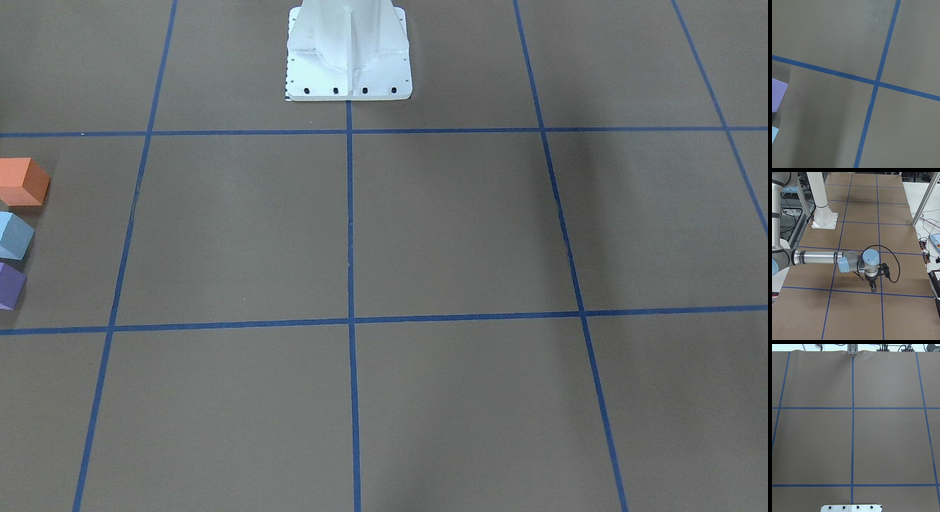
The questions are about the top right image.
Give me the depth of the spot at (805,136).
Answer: approx. 32.6 cm
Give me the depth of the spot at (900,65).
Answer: approx. 33.4 cm
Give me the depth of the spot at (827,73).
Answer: approx. 33.4 cm
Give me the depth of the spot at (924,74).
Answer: approx. 33.3 cm
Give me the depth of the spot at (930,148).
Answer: approx. 32.3 cm
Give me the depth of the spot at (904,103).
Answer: approx. 32.9 cm
